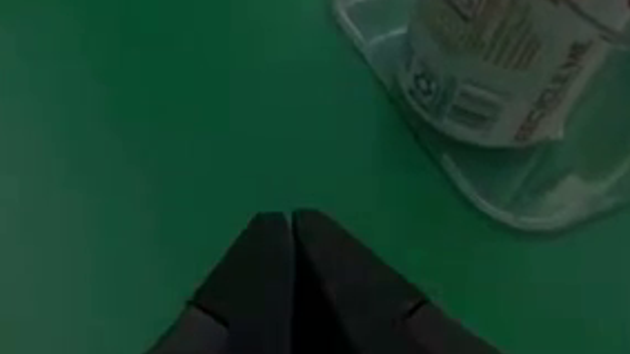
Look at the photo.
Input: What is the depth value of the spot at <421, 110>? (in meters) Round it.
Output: 0.29 m.
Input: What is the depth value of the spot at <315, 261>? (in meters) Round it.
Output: 0.09 m.
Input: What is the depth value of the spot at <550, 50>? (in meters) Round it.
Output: 0.24 m.
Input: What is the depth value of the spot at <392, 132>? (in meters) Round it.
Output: 0.29 m.
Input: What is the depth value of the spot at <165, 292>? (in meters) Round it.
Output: 0.24 m.
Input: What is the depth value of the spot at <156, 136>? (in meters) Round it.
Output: 0.27 m.
